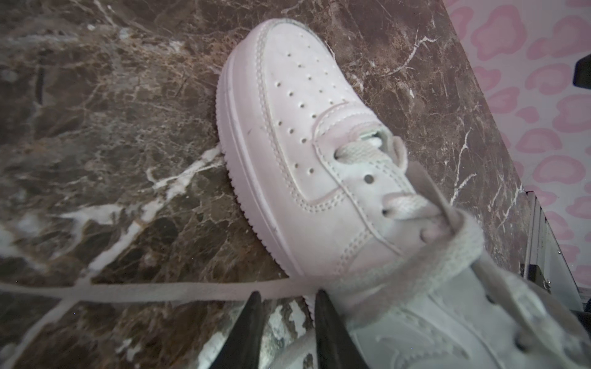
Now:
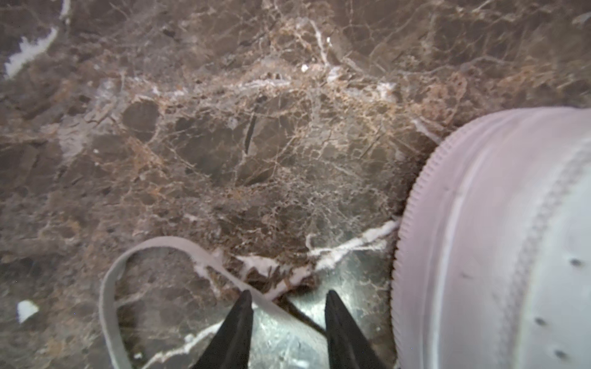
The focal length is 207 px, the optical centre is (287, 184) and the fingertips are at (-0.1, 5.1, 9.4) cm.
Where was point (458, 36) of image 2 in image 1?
[218, 14]
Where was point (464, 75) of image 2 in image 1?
[232, 37]
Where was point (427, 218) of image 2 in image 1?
[224, 119]
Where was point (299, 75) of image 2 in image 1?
[87, 32]
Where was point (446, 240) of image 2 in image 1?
[235, 122]
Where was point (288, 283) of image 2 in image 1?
[141, 222]
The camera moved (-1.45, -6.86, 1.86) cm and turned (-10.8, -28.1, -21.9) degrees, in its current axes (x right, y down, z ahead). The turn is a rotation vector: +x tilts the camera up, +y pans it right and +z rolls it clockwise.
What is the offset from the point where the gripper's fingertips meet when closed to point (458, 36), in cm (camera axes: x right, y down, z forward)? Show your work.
Same point in image 1: (218, 14)
Lens distortion: small, but non-square pixels can throw off triangulation
Depth ≈ 9.9 cm
Right of the camera ≈ 8.2 cm
Down from the camera ≈ -6.6 cm
Offset = (right, down, depth) - fingertips = (8.2, -6.6, 9.9) - (-0.1, 5.1, 9.4) = (8.3, -11.7, 0.5) cm
Would the fingertips close on that exact spot? no
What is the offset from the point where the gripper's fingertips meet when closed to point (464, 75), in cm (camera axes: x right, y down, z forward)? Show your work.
Same point in image 1: (232, 37)
Lens distortion: small, but non-square pixels can throw off triangulation
Depth ≈ 10.1 cm
Right of the camera ≈ 8.7 cm
Down from the camera ≈ -5.0 cm
Offset = (right, down, depth) - fingertips = (8.7, -5.0, 10.1) - (-0.1, 5.1, 9.4) = (8.8, -10.1, 0.7) cm
Would the fingertips close on that exact spot? no
